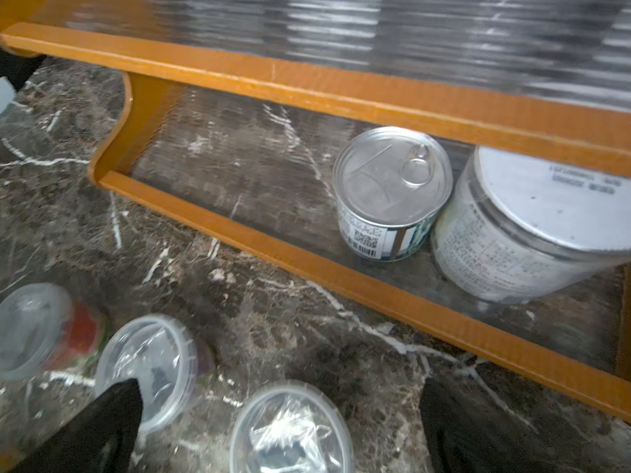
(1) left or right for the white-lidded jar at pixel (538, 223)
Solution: right
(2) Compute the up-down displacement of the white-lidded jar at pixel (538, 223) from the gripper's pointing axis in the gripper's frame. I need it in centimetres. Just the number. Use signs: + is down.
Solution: -3.3
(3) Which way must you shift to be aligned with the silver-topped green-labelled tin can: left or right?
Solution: right
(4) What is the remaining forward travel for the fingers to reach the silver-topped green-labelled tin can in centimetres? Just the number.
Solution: 13.0
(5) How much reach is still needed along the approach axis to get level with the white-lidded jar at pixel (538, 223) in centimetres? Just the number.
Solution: 5.2
